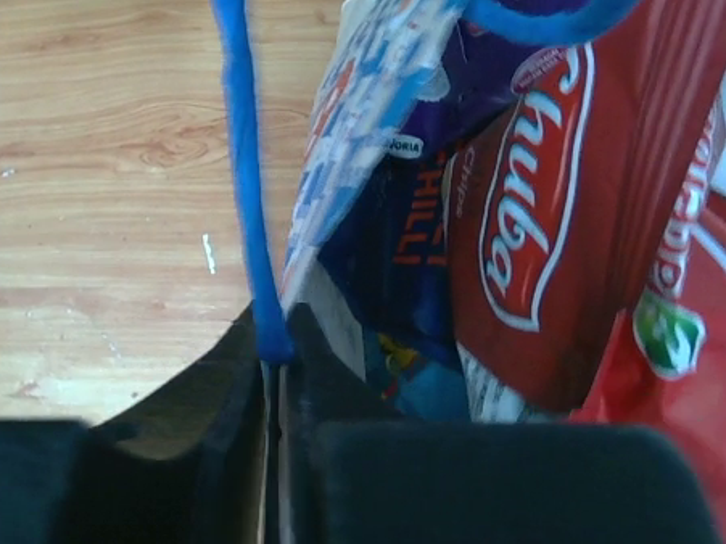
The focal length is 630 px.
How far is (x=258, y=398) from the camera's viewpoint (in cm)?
10.0

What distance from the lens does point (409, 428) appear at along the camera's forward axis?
0.035 meters

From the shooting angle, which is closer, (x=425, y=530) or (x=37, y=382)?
(x=425, y=530)

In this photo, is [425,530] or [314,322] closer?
[425,530]

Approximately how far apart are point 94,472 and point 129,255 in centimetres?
38.9

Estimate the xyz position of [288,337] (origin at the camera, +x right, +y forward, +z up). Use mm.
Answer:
(-14, 118, -12)

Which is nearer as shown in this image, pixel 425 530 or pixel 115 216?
pixel 425 530

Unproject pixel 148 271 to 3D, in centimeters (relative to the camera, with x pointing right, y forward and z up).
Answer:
(-13.9, 39.7, 0.1)

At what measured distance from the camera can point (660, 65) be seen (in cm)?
12.6

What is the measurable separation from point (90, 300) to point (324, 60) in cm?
21.8

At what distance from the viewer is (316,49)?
38.6cm

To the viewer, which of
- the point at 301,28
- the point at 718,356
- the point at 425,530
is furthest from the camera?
the point at 301,28

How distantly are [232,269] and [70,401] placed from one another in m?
0.142

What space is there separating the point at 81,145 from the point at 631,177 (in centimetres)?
36.8

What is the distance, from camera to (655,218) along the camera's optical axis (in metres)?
0.131

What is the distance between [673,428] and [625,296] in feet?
0.093

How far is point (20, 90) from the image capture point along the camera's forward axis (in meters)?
0.405

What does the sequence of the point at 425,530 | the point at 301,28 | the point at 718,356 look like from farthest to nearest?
the point at 301,28, the point at 718,356, the point at 425,530

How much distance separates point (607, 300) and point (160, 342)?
1.030 feet

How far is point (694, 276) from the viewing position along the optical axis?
0.130 m

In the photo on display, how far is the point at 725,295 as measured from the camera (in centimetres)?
12.9

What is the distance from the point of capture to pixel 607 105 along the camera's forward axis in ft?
0.451

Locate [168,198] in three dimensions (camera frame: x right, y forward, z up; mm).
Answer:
(-127, 396, 48)
